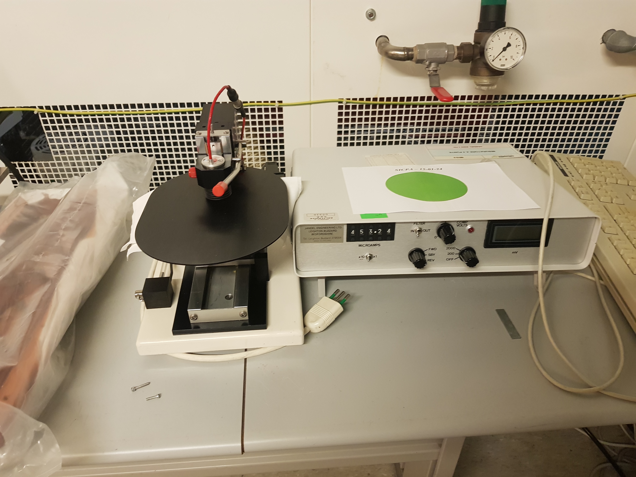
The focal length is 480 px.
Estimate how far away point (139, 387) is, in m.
0.568
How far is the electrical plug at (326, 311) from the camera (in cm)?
65.5
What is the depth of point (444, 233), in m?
0.658
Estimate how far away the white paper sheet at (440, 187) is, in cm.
76.5
